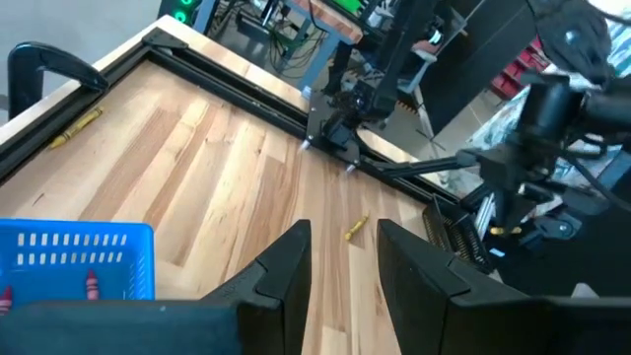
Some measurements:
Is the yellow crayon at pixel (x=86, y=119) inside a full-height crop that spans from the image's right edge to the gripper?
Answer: no
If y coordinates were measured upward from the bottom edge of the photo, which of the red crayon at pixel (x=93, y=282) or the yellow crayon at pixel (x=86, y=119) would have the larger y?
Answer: the yellow crayon
